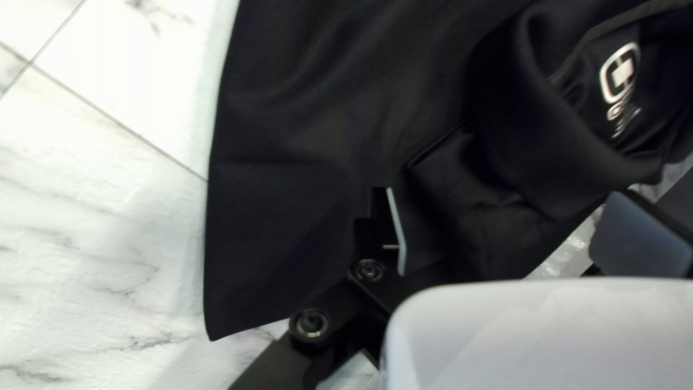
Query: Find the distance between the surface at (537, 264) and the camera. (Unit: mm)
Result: about 270 millimetres
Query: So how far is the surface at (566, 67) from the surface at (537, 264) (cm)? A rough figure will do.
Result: about 14 centimetres
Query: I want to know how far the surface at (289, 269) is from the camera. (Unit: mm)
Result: about 195 millimetres
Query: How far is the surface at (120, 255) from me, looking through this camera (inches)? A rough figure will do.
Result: about 7 inches
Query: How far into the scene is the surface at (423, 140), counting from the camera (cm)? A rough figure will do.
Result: about 20 centimetres
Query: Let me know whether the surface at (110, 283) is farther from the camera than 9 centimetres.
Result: yep
